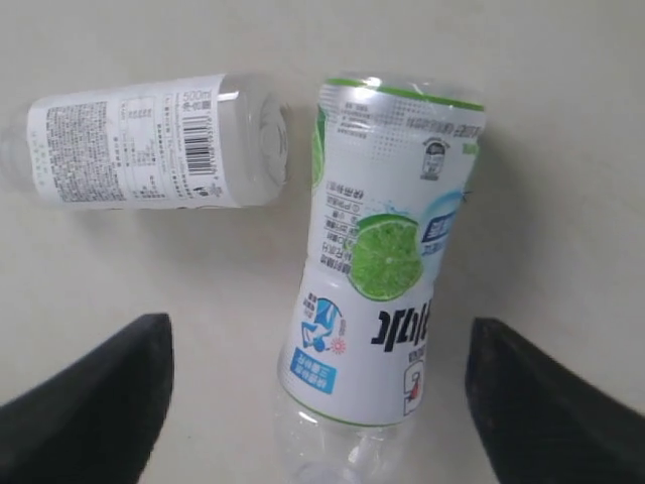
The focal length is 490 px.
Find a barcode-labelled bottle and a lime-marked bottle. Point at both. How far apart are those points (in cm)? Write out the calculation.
Barcode-labelled bottle: at (152, 141), depth: about 22.2 cm
Lime-marked bottle: at (388, 262), depth: about 19.5 cm
Gap across the image: about 11.4 cm
Depth gap = 22.2 - 19.5 = 2.7 cm
Distance = sqrt(gap across the image^2 + depth gap^2) = sqrt(11.4^2 + 2.7^2) = 11.7 cm
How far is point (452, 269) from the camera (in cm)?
24.9
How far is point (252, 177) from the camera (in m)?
0.219
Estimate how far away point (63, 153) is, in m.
0.241
